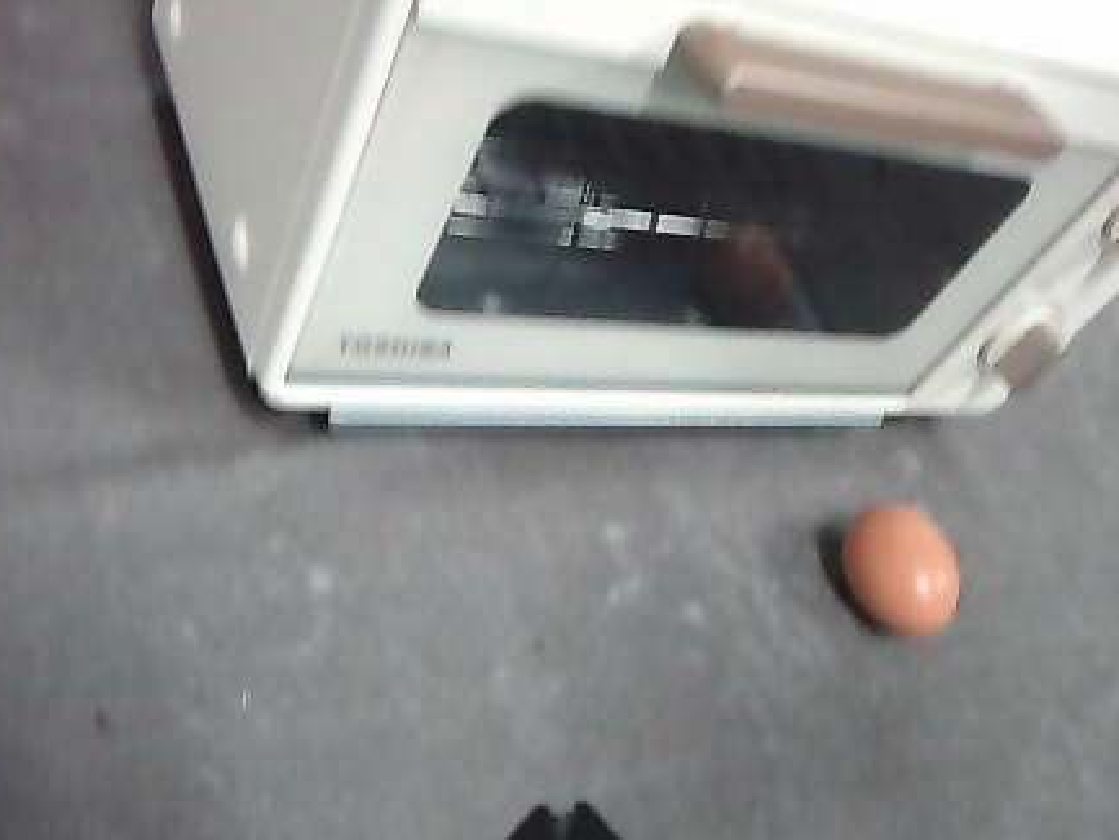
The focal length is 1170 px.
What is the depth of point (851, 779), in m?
0.442
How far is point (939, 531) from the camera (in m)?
0.553
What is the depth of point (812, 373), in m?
0.499
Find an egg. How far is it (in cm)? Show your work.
Location: (900, 569)
Opposite edges: (901, 507), (901, 631)
Apparent size = 631 − 507 = 124 px
Actual size ≈ 5.5 cm
Distance = focal length × actual size / apparent size = 1170 × 5.5 / 124 = 51.9 cm
